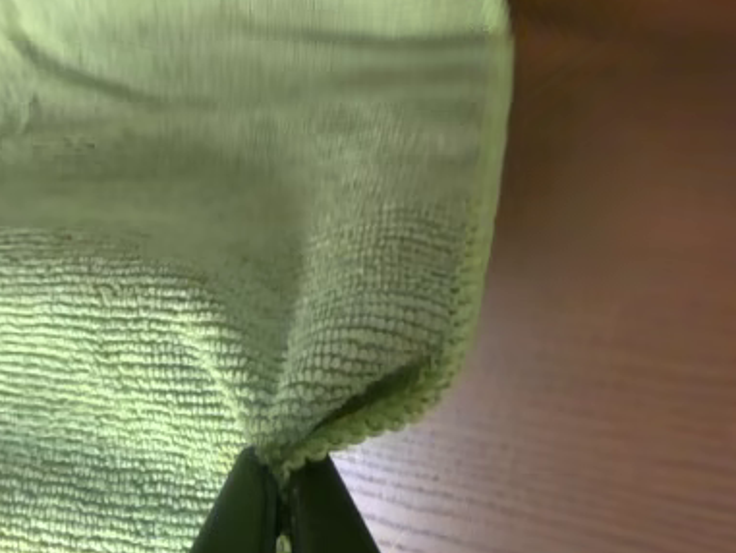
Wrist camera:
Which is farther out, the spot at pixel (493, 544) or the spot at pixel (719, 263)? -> spot at pixel (493, 544)
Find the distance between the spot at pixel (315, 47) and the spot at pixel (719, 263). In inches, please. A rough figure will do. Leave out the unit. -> 5
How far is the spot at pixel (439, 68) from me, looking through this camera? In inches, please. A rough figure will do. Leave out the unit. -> 6
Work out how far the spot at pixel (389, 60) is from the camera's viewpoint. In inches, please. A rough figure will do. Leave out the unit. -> 6
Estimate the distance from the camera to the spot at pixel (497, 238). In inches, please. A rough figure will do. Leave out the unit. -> 7
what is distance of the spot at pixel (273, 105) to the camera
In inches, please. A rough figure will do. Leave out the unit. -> 7
